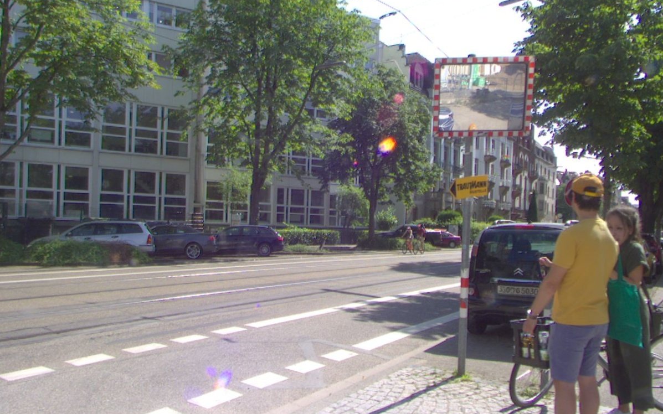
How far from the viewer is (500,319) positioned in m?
7.44

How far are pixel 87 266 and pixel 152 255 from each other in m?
3.42

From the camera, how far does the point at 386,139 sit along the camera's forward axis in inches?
1511

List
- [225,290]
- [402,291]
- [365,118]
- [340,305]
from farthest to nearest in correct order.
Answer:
[365,118] > [402,291] > [225,290] > [340,305]

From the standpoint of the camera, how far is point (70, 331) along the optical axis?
6976 millimetres

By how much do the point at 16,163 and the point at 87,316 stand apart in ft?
77.7

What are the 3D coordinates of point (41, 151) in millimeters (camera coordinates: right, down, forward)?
(-15435, -2825, 28229)

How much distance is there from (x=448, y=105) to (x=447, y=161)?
61.7 meters

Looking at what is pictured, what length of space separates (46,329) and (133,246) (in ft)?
41.5

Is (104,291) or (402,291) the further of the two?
(402,291)

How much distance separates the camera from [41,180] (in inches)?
1287

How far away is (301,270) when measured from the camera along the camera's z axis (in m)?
18.0

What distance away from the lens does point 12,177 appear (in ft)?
105

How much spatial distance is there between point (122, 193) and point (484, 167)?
5856 centimetres

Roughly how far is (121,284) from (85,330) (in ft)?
17.5

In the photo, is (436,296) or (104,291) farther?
(436,296)

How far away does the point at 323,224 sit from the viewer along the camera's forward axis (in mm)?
43928

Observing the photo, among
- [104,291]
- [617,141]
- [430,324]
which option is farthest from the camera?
[617,141]

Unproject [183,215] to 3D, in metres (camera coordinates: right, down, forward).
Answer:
(-8.93, 0.49, 32.28)

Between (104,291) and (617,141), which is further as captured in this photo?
(617,141)

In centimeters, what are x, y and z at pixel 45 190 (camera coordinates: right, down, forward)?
(-1533, -89, 2836)

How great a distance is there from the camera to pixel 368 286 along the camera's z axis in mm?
14074

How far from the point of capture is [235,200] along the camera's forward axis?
3511 cm
